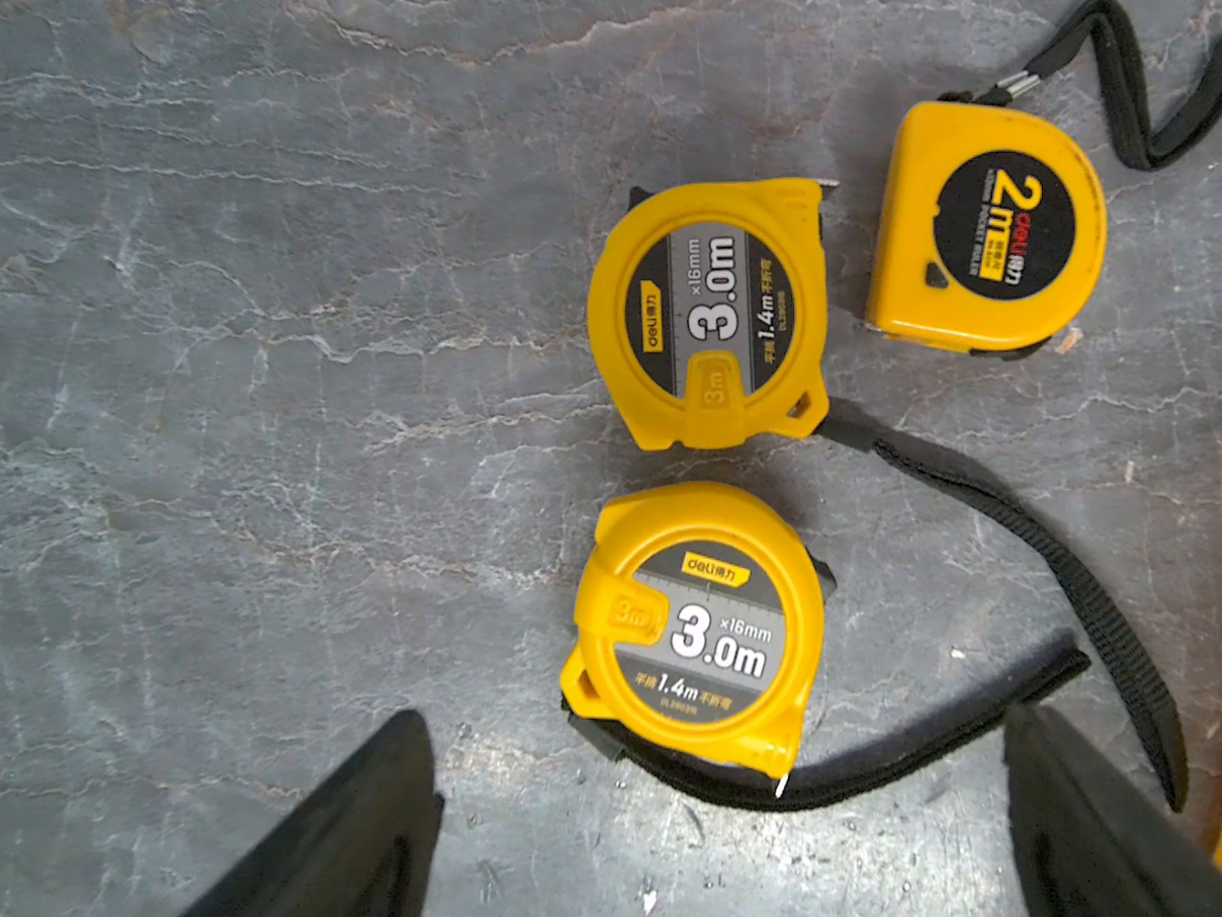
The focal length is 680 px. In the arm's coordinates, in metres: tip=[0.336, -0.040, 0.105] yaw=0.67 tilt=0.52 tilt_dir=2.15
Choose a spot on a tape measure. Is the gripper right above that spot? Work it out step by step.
Tape measure: pixel (698, 609)
Spot straight below the gripper: (698, 616)
Offset right in the image ~ 0.000 m
Offset up in the image ~ 0.001 m
Image right, in the arm's axes = (cos(yaw), sin(yaw)) = (cos(0.67), sin(0.67)) = (0.784, 0.621)
Image up, in the arm's axes = (-sin(yaw), cos(yaw)) = (-0.621, 0.784)
Move = offset right * image right + offset up * image up = 0.000 * (0.784, 0.621) + 0.001 * (-0.621, 0.784) = (-0.001, 0.001) m
Target = tip + move = (0.336, -0.040) + (-0.001, 0.001) = (0.335, -0.039) m
Distance to move = sqrt((-0.001)**2 + 0.001**2) = 0.001 m
Lined up (within 0.02 m)? 0.001 < 0.02, so yes
